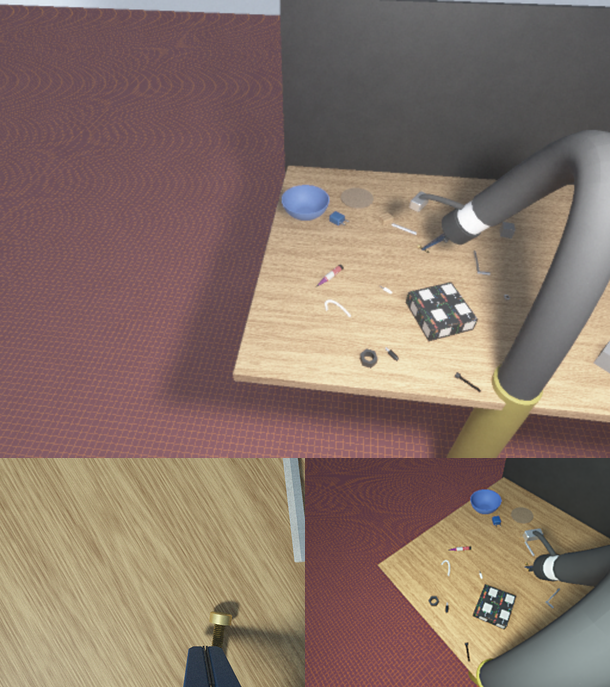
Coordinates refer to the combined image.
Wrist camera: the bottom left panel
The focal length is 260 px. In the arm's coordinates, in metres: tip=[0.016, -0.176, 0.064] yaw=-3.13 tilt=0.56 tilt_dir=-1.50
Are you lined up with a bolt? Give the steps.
Bolt: pixel (219, 626)
Where the gripper would land: (201, 643)
Offset right in the image ~ 0.008 m
Offset up in the image ~ 0.010 m
Image right, in the arm's axes = (cos(yaw), sin(yaw)) = (cos(-3.13), sin(-3.13)) = (-1.000, -0.012)
Image up, in the arm's axes = (-sin(yaw), cos(yaw)) = (0.012, -1.000)
Move = offset right * image right + offset up * image up = 0.008 * (-1.000, -0.012) + 0.010 * (0.012, -1.000) = (-0.008, -0.010) m
Goal = tip + move = (0.016, -0.176) + (-0.008, -0.010) = (0.008, -0.186) m
Distance to move = sqrt((-0.008)**2 + (-0.010)**2) = 0.013 m
Lined up (within 0.02 m)? 0.013 < 0.02, so yes
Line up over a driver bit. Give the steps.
Driver bit: pixel (296, 510)
Where the gripper would land: (201, 643)
Offset right in the image ~ 0.049 m
Offset up in the image ~ 0.070 m
Image right, in the arm's axes = (cos(yaw), sin(yaw)) = (cos(-3.13), sin(-3.13)) = (-1.000, -0.012)
Image up, in the arm's axes = (-sin(yaw), cos(yaw)) = (0.012, -1.000)
Move = offset right * image right + offset up * image up = 0.049 * (-1.000, -0.012) + 0.070 * (0.012, -1.000) = (-0.048, -0.071) m
Goal = tip + move = (0.016, -0.176) + (-0.048, -0.071) = (-0.032, -0.247) m
Distance to move = sqrt((-0.048)**2 + (-0.071)**2) = 0.086 m
Lined up before moving (within 0.02 m)? 0.086 >= 0.02, so no
